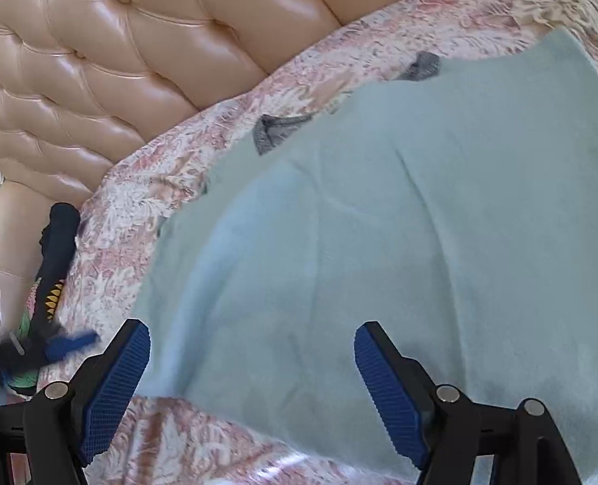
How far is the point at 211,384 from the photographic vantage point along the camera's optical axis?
201 millimetres

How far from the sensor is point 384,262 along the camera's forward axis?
15.4 centimetres

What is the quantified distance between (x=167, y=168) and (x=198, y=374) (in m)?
0.300

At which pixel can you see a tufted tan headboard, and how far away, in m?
(203, 0), 0.311 m

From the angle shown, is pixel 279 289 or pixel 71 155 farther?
pixel 71 155

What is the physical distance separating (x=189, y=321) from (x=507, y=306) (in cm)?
19.0

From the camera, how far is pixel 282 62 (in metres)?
0.398

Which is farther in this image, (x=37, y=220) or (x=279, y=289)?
(x=37, y=220)

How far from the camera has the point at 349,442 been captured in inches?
5.09

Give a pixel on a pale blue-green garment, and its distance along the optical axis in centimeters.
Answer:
(445, 252), 13.7 centimeters

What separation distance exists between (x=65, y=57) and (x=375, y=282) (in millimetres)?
547

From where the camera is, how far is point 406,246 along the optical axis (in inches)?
5.88

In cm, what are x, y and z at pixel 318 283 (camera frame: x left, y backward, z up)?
(-1.0, -17.2, -2.2)

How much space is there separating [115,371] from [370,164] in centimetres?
15.2

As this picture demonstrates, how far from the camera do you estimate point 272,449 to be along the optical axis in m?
0.163

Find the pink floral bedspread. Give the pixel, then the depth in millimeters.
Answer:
(229, 483), 167 millimeters

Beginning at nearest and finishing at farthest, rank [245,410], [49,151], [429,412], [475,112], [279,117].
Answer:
[429,412] < [475,112] < [245,410] < [279,117] < [49,151]

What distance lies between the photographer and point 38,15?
11.45 inches

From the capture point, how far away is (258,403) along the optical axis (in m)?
0.170

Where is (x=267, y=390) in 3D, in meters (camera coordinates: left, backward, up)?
(0.015, -0.169, -0.081)
